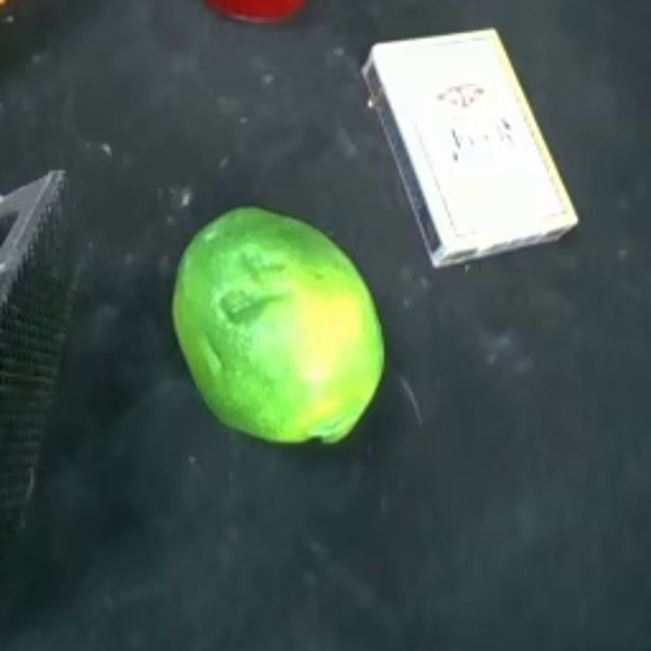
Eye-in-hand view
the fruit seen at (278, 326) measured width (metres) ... 0.060
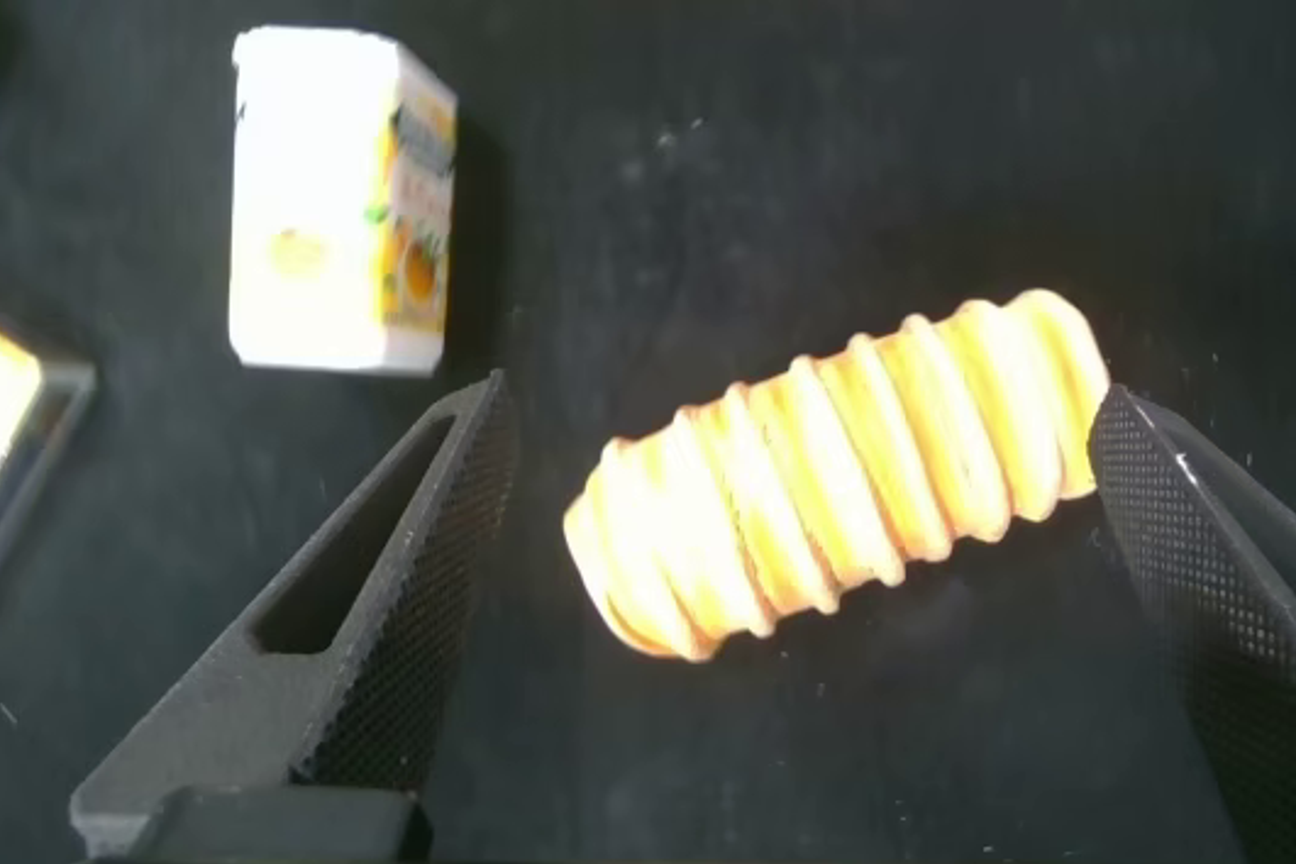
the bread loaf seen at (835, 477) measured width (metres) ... 0.061
